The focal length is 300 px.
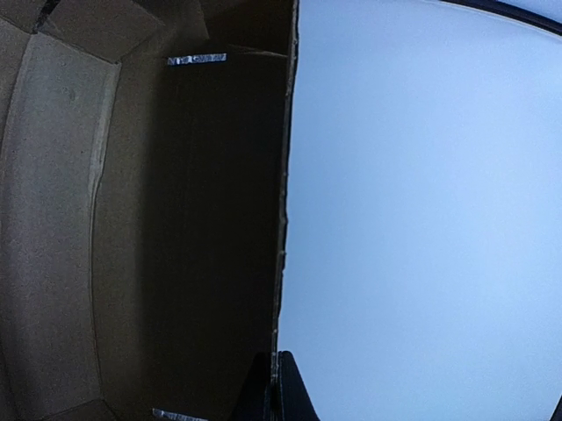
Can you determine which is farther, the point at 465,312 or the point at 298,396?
the point at 465,312

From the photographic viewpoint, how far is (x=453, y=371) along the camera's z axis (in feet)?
1.85

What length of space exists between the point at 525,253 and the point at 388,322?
383 millimetres

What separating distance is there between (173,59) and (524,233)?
774 mm

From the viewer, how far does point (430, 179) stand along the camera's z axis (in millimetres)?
583

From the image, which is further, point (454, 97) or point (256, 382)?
point (454, 97)

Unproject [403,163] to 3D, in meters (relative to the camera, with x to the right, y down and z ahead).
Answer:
(0.277, -0.101, 0.593)

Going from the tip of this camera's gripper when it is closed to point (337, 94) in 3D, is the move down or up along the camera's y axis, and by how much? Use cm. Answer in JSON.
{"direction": "up", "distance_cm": 30.8}

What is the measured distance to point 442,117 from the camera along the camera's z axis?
0.58 meters

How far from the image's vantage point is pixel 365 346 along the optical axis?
598 millimetres

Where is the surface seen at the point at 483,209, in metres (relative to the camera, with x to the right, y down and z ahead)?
(0.473, -0.005, 0.562)

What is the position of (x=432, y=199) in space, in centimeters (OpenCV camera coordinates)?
(34.2, -2.5, 58.3)

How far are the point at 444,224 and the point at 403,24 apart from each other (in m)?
0.49

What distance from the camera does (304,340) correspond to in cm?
61.7

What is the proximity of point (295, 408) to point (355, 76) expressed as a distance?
2.209ft

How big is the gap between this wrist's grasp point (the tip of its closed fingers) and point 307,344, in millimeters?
580

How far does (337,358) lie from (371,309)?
13.6cm

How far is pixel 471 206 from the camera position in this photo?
1.861 feet

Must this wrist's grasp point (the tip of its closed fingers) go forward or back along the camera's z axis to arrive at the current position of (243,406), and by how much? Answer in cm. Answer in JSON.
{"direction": "back", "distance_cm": 3.1}

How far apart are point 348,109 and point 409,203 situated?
0.24 metres

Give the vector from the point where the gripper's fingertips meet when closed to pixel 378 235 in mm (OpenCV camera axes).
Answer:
(218, -2, 506)

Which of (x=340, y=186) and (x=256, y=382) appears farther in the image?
(x=340, y=186)

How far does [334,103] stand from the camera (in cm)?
61.6

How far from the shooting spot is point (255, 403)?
0.06 m

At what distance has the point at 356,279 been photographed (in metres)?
0.60
